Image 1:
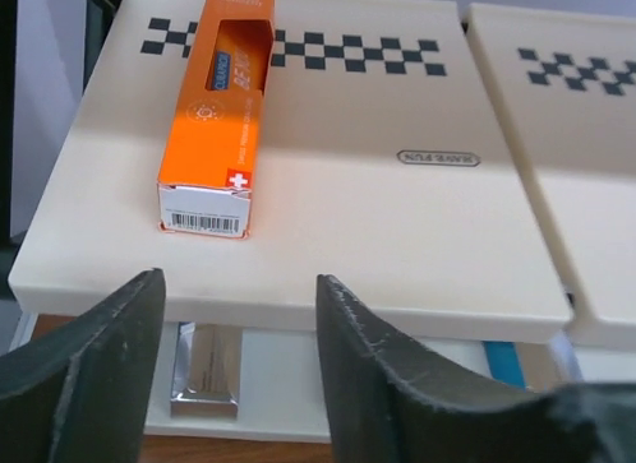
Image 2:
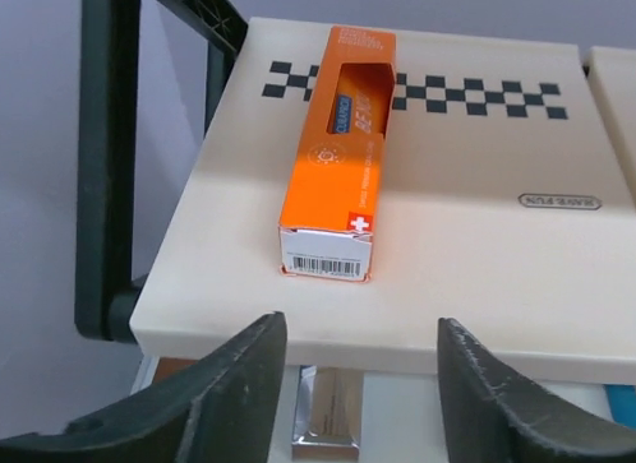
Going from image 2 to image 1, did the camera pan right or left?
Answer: right
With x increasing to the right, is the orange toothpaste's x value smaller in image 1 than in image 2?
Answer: yes
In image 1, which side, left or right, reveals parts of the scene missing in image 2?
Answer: right
